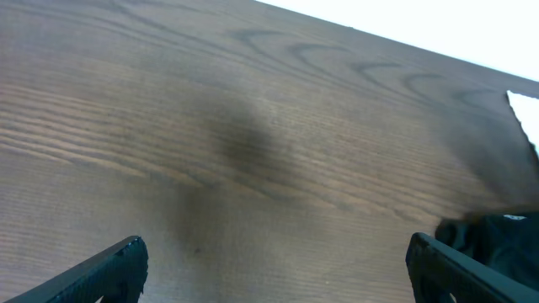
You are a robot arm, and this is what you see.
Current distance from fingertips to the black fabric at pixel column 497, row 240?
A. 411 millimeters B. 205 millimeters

A

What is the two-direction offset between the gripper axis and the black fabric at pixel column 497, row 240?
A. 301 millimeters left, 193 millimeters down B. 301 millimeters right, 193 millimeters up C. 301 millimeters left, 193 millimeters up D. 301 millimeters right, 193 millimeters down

D

